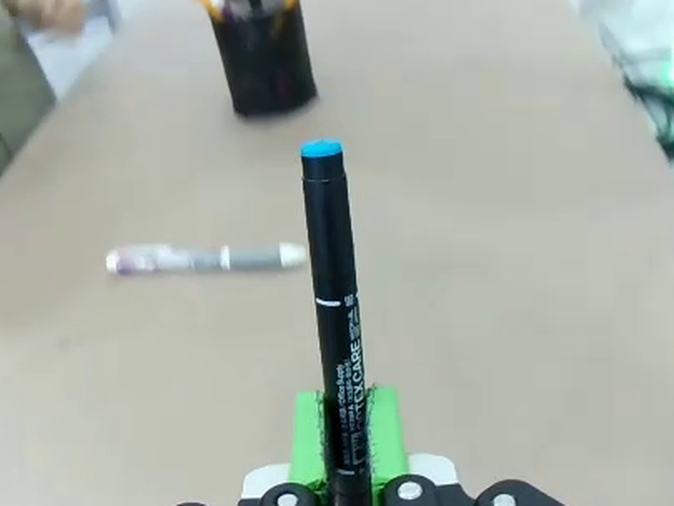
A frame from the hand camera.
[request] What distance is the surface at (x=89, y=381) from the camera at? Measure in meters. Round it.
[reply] 0.33
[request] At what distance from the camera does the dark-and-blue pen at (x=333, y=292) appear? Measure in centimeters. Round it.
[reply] 12
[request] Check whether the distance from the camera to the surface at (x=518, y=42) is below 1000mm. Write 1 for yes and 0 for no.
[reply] 1
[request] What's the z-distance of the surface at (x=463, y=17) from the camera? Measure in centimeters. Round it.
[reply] 61
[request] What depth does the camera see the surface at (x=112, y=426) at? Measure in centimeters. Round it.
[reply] 31
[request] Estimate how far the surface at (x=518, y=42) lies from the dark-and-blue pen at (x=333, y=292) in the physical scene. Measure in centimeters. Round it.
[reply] 52
